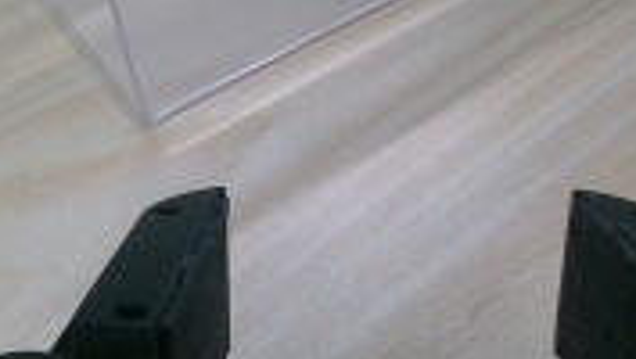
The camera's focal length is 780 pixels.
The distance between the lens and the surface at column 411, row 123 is 16.6 cm.
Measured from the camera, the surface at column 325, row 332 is 13.8 cm away.
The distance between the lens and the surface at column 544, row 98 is 17.0 cm.
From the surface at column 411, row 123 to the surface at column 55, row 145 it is 7.3 cm.
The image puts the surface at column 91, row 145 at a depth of 16.3 cm.
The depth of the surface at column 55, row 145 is 16.3 cm.
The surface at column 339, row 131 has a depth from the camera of 16.5 cm.
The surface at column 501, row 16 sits 18.4 cm from the camera.
